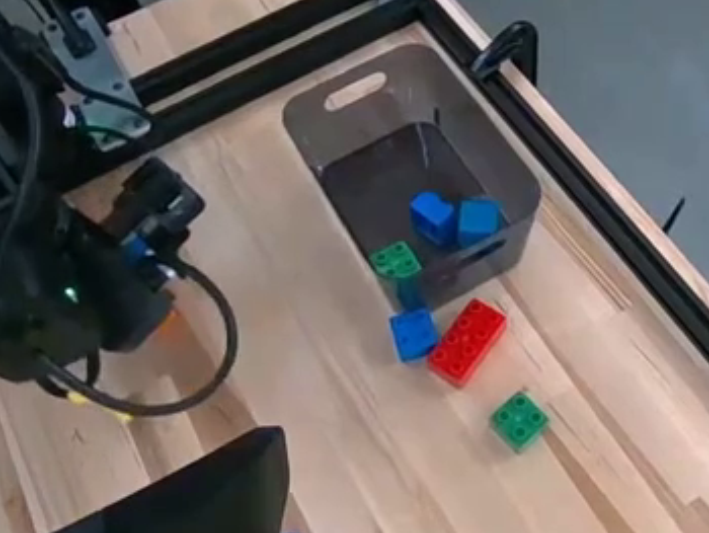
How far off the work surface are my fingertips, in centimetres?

The tips are 37 cm up.

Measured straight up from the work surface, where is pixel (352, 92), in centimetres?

It's 5 cm up.

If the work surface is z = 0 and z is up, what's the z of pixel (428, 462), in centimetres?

It's 0 cm up.

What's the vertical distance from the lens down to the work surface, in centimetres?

It's 48 cm up.

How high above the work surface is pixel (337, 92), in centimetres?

Its height is 6 cm.

